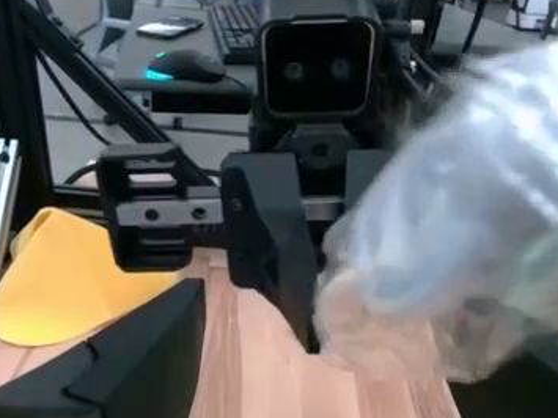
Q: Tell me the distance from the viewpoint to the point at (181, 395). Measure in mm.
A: 88 millimeters
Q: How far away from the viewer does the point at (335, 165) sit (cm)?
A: 21 centimeters
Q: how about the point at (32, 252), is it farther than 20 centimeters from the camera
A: yes
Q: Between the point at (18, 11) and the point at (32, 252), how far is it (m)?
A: 0.20 meters
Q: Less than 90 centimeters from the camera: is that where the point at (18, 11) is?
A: yes
